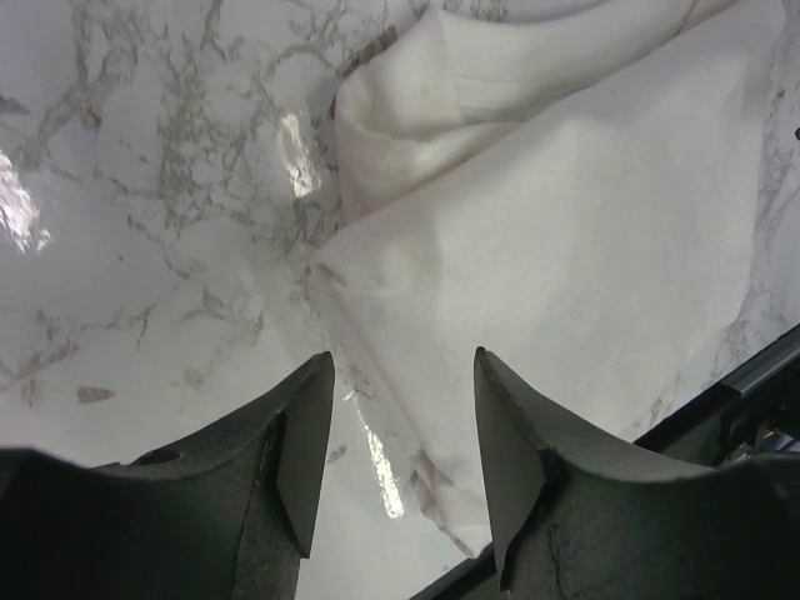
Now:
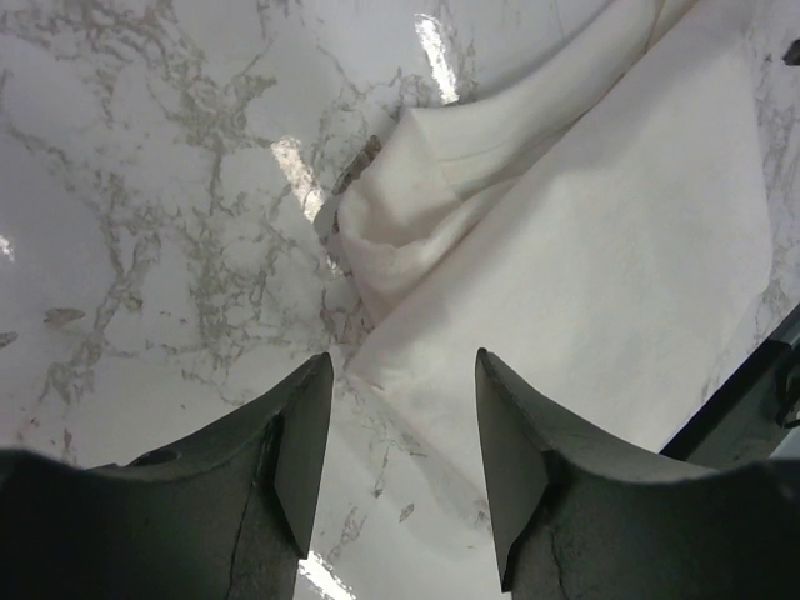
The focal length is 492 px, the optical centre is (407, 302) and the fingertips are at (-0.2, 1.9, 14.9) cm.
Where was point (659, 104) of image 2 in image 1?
[679, 83]
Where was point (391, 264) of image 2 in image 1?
[383, 157]
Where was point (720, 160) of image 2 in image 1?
[722, 167]
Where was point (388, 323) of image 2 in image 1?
[363, 225]
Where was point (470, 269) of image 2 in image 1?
[463, 185]
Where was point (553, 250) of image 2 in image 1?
[548, 196]
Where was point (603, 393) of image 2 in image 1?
[564, 368]
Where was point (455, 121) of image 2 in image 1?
[479, 38]
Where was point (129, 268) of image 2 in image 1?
[95, 76]
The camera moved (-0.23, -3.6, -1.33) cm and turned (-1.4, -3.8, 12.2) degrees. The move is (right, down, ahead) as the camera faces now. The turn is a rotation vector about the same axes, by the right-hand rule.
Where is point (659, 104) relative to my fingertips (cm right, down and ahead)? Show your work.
Match in image 1: (679, 83)
Lens distortion: small
With the camera's turn undone = (679, 83) rotated by (1.4, 3.8, -12.2) degrees = (670, 1)
Shift in y = 1 - 104 = -103 px
Pixels from centre = 1 - 302 = -301 px
Depth = (focal length · move down - pixels from centre · move ahead) / shift = (492 · (-3.6) - (-301) · (-1.33)) / (-103) = (-1771.2 - 400.33) / (-103) = -2171.53 / (-103) = 21.1 cm
Right of the camera ≈ 11.0 cm
Down from the camera ≈ -8.6 cm
Offset = (right, down, depth) - fingertips = (11.0, -8.6, 21.1) - (-0.2, 1.9, 14.9) = (11.2, -10.5, 6.2) cm
Is that point where the fingertips would close? no
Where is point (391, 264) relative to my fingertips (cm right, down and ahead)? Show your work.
Match in image 1: (383, 157)
Lens distortion: small
With the camera's turn undone = (383, 157) rotated by (1.4, 3.8, -12.2) degrees = (384, 149)
Shift in y = 149 - 264 = -115 px
Pixels from centre = 149 - 302 = -153 px
Depth = (focal length · move down - pixels from centre · move ahead) / shift = (492 · (-3.6) - (-153) · (-1.33)) / (-115) = (-1771.2 - 203.49) / (-115) = -1974.69 / (-115) = 17.2 cm
Right of the camera = (x - centre x) · depth / focal length = (391 - 407) · 17.2 / 492 = -0.6 cm
Down from the camera = (y - centre y) · depth / focal length = (264 - 302) · 17.2 / 492 = -1.3 cm
Offset = (right, down, depth) - fingertips = (-0.6, -1.3, 17.2) - (-0.2, 1.9, 14.9) = (-0.4, -3.2, 2.3) cm
Is that point where the fingertips would close? no
